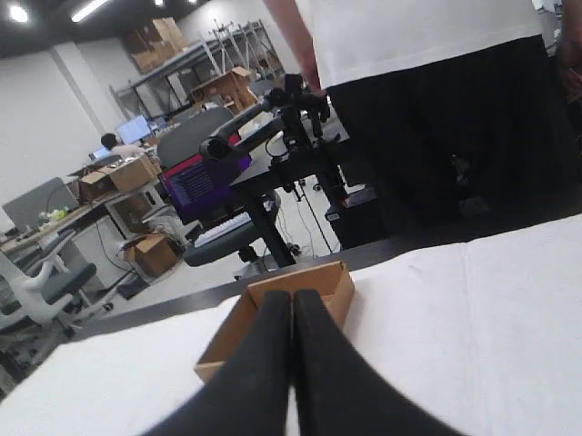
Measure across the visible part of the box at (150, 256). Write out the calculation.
Physical span ≈ 25.8 cm
Endpoints: (137, 263), (170, 247)
Span in the image = √((170 − 137)² + (263 − 247)²) = 37 px
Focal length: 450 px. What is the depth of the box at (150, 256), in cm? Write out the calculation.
Depth = focal length × physical span / span in the image = 450 × 25.8 / 37 = 313.8 cm
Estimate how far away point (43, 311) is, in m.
2.143
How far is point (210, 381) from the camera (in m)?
0.075
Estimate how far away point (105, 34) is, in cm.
507.9
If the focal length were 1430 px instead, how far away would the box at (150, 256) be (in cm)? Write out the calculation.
Depth = focal length × physical span / span in the image = 1430 × 25.8 / 37 = 997.1 cm
